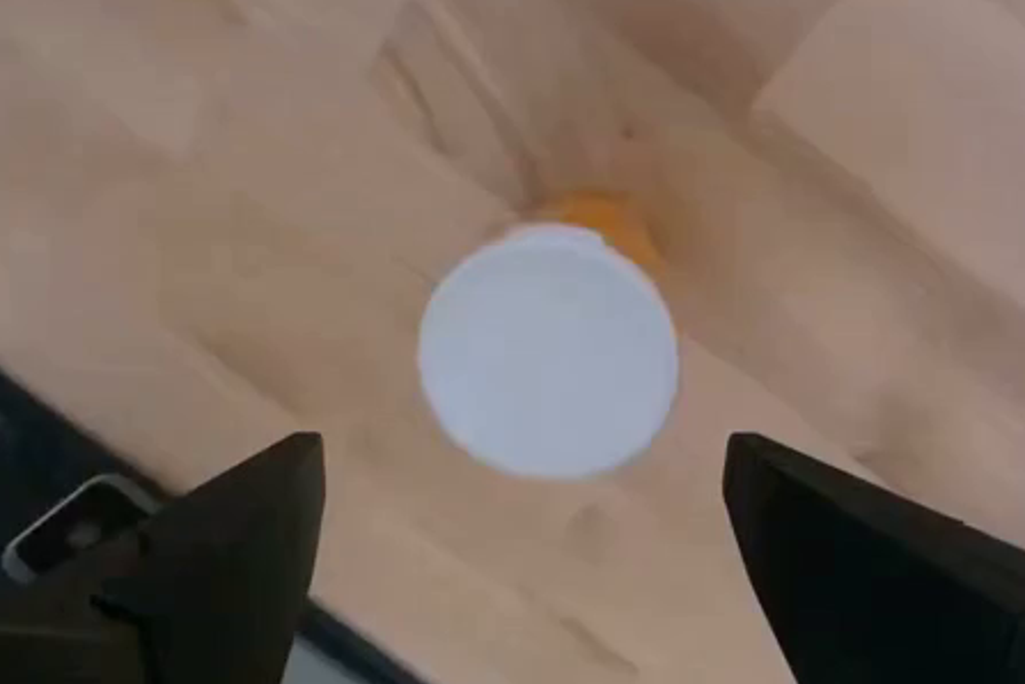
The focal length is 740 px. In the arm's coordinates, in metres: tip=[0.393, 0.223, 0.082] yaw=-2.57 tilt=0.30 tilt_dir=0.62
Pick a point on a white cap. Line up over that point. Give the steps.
White cap: at (551, 352)
Going straight down, the gripper lands at: (559, 400)
Offset right in the picture ~ -0.002 m
Offset up in the picture ~ 0.008 m
Picture right, in the arm's axes = (cos(yaw), sin(yaw)) = (cos(-2.57), sin(-2.57)) = (-0.841, -0.541)
Picture up, in the arm's axes = (-sin(yaw), cos(yaw)) = (0.541, -0.841)
Move = offset right * picture right + offset up * picture up = -0.002 * (-0.841, -0.541) + 0.008 * (0.541, -0.841) = (0.006, -0.006) m
Target = tip + move = (0.393, 0.223) + (0.006, -0.006) = (0.399, 0.217) m
Distance to move = sqrt(0.006**2 + (-0.006)**2) = 0.008 m
Lined up before the move (within 0.02 m)? 0.008 < 0.02, so yes
